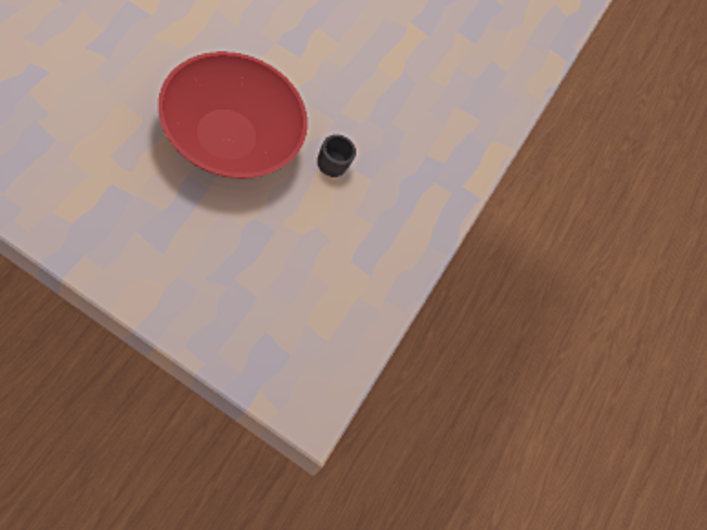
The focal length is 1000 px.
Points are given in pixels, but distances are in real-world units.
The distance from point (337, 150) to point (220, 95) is 5 inches.
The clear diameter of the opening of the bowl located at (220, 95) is 5 inches.
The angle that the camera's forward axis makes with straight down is 32°.
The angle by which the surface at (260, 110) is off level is 36°.
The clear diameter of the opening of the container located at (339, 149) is 1 inch.
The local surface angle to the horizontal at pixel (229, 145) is 0°.
